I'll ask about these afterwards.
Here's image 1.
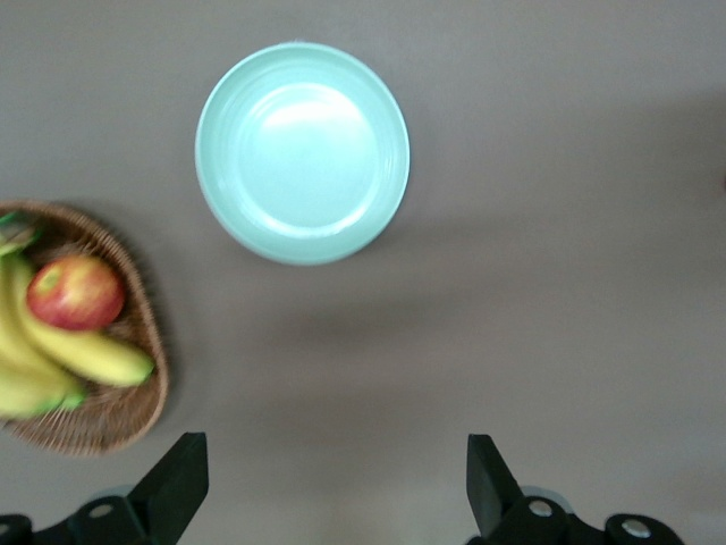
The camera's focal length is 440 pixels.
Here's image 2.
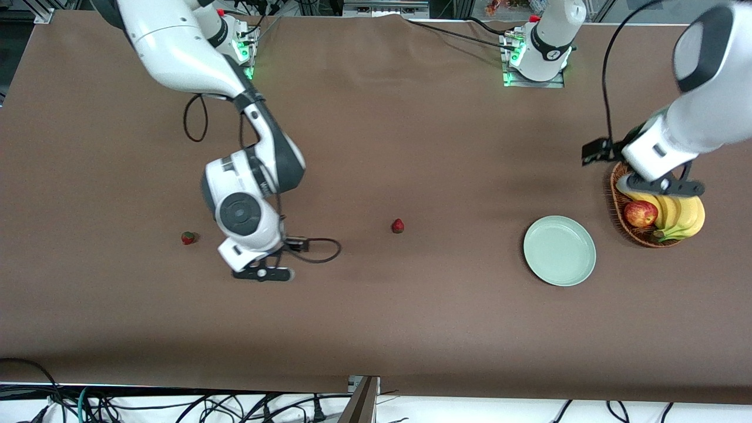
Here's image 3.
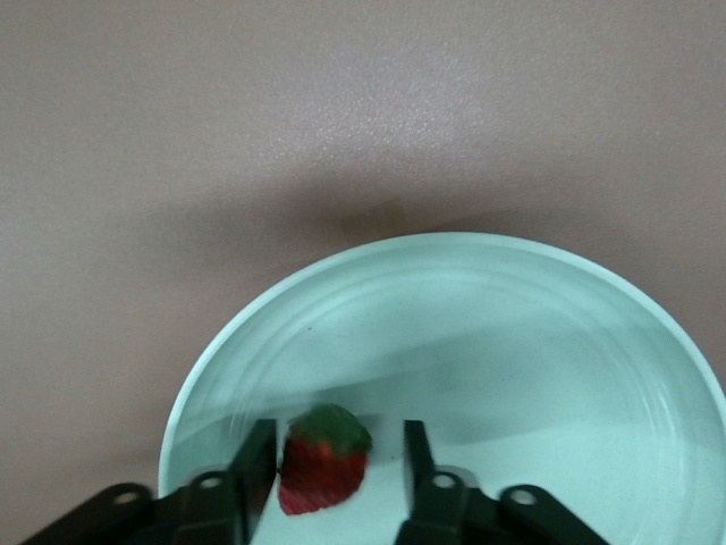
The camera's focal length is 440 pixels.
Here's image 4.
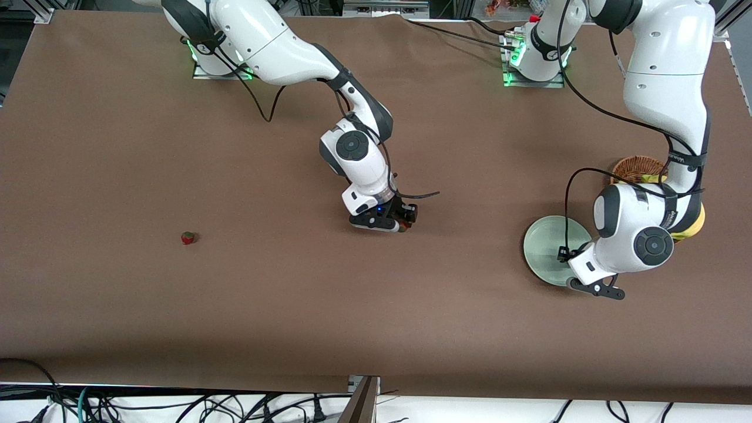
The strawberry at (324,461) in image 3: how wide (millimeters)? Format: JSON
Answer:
{"answer_mm": 27}
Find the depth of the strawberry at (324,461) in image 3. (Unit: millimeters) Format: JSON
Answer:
{"answer_mm": 138}
